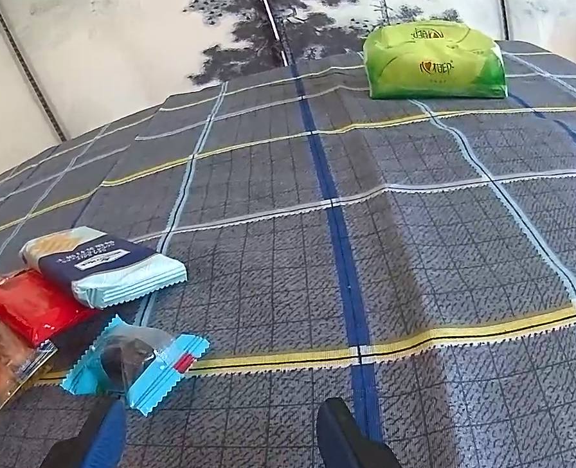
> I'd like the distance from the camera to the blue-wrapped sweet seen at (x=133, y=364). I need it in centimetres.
14
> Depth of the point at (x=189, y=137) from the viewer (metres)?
0.40
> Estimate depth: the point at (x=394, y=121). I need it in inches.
12
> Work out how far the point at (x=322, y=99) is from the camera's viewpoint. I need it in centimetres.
40
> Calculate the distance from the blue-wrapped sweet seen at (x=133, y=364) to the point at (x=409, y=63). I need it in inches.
13
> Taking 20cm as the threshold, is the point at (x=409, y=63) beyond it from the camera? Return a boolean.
true
